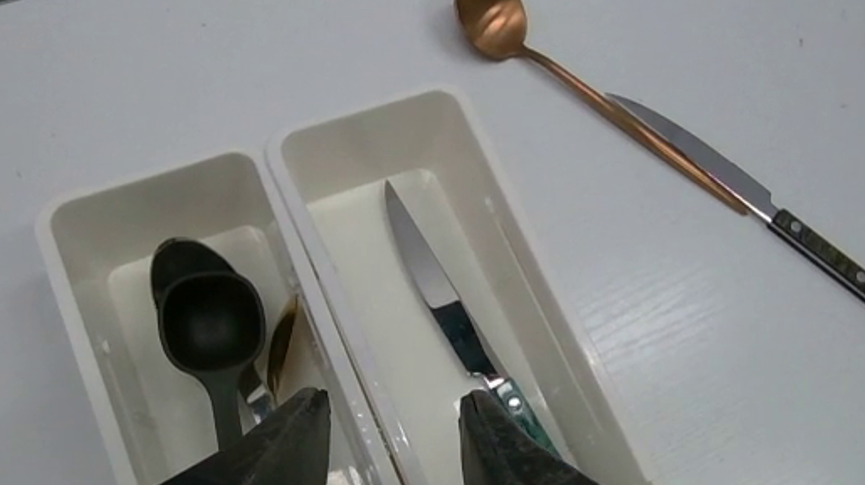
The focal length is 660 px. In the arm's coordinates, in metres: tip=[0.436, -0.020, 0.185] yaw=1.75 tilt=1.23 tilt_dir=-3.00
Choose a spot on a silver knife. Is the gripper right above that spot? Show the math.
Silver knife: pixel (723, 170)
Spot straight below the gripper: (374, 463)
Offset right in the picture ≈ 0.202 m
Offset up in the picture ≈ 0.177 m
Picture right, in the arm's axes = (cos(yaw), sin(yaw)) = (cos(1.75), sin(1.75)) = (-0.178, 0.984)
Picture up, in the arm's axes = (-sin(yaw), cos(yaw)) = (-0.984, -0.178)
Move = offset right × picture right + offset up × picture up = 0.202 × (-0.178, 0.984) + 0.177 × (-0.984, -0.178) = (-0.210, 0.167) m
Goal = tip + move = (0.436, -0.020) + (-0.210, 0.167) = (0.226, 0.147) m
Distance to move = √((-0.210)² + 0.167²) = 0.268 m
Lined up (within 0.02 m)? 0.268 ≥ 0.02, so no
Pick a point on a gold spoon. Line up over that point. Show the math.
Gold spoon: pixel (491, 14)
Spot straight below the gripper: (374, 463)
Offset right in the picture ≈ 0.062 m
Offset up in the picture ≈ 0.255 m
Picture right, in the arm's axes = (cos(yaw), sin(yaw)) = (cos(1.75), sin(1.75)) = (-0.178, 0.984)
Picture up, in the arm's axes = (-sin(yaw), cos(yaw)) = (-0.984, -0.178)
Move = offset right × picture right + offset up × picture up = 0.062 × (-0.178, 0.984) + 0.255 × (-0.984, -0.178) = (-0.262, 0.016) m
Goal = tip + move = (0.436, -0.020) + (-0.262, 0.016) = (0.174, -0.004) m
Distance to move = √((-0.262)² + 0.016²) = 0.262 m
Lined up already (within 0.02 m)? 0.262 ≥ 0.02, so no
